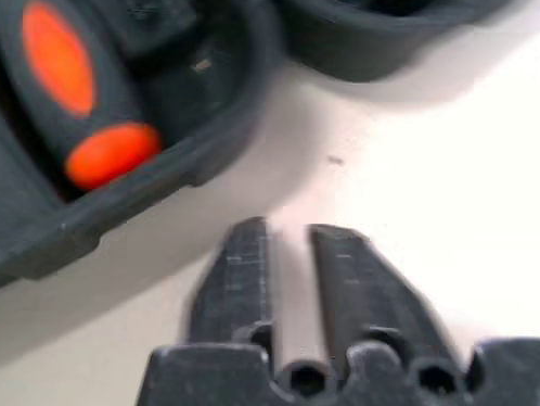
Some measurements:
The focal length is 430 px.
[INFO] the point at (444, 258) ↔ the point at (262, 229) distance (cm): 5.3
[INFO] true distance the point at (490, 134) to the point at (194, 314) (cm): 11.0
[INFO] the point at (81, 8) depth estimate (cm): 11.9
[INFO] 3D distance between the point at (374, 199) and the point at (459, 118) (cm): 4.0
